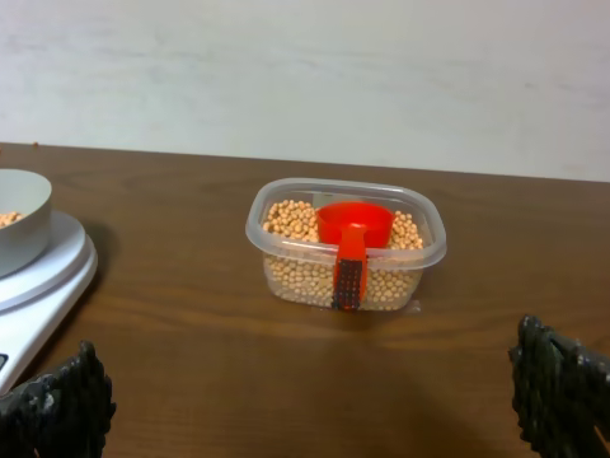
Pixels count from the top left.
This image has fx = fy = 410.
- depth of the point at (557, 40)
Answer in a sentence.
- Relative to the camera, the point at (557, 40) sits at a depth of 51.4 cm.
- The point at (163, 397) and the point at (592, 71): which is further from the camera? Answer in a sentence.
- Between the point at (163, 397) and the point at (592, 71), the more distant from the lens is the point at (592, 71).
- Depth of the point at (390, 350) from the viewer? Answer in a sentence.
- The point at (390, 350) is at a depth of 31.8 cm.
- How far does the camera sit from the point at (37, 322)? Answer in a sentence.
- The point at (37, 322) appears at a camera distance of 28.9 cm.
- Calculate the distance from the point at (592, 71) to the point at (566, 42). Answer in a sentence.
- The real-world distance between the point at (592, 71) and the point at (566, 42) is approximately 5.6 cm.
